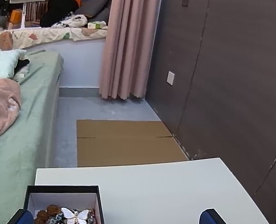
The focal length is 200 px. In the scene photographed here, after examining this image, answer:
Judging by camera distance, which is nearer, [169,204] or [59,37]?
[169,204]

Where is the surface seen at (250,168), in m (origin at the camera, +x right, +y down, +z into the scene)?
(0.498, 0.216, 0.741)

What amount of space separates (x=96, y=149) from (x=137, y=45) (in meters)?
0.98

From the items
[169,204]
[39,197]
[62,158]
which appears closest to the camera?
[39,197]

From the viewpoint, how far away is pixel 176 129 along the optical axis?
1.38 m

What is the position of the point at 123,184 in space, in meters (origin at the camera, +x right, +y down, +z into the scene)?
(-0.026, 0.134, 0.348)

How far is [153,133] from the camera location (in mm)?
1422

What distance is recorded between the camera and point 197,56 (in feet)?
3.82

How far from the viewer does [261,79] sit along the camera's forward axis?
717 mm

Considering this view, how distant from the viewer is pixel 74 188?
25.1 centimetres

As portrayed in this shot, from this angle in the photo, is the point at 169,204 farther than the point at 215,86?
No

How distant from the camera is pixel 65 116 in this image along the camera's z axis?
4.717 ft

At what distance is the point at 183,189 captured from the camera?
14.34 inches

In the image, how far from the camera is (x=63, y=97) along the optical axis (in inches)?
68.88

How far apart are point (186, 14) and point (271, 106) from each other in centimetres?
89.4

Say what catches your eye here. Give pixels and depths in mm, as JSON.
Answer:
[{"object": "dark wood-panel wall", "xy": [259, 74], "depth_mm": 730}, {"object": "green sheet", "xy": [18, 129], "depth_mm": 455}, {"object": "white table", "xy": [162, 218], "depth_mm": 292}]

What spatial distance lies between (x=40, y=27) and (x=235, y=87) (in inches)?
62.27

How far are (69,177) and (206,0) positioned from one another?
1217 mm
